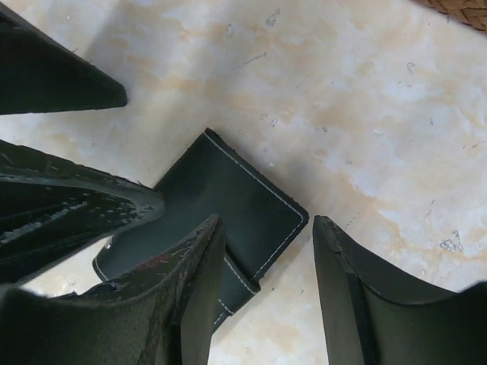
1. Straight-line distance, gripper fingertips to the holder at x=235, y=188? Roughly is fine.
0.04 metres.
